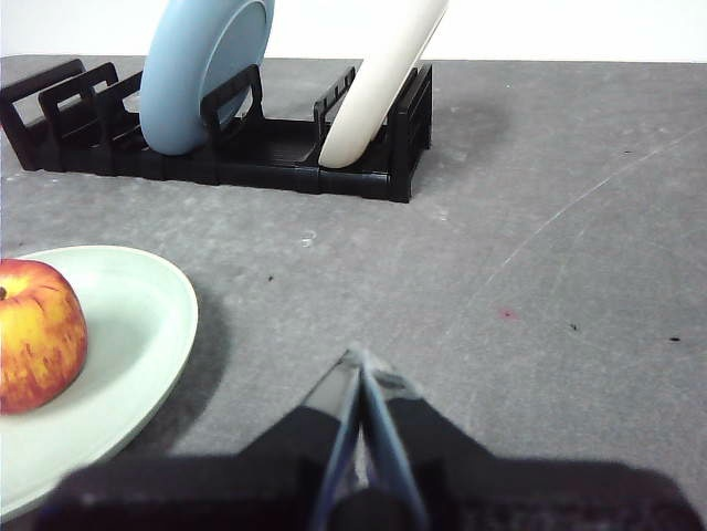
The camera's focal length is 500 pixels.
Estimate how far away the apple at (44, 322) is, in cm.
25.4
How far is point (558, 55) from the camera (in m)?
0.67
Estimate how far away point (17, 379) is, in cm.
23.3
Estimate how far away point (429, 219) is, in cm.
38.9
